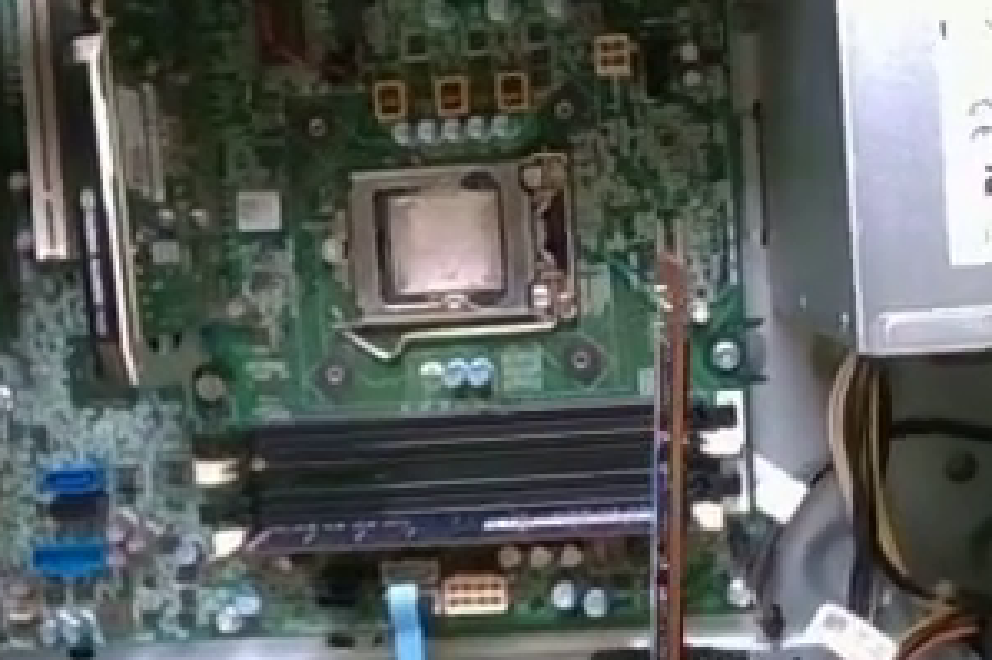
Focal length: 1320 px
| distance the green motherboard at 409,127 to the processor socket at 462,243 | 0.04m |
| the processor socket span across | 0.05m |
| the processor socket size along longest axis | 0.07m |
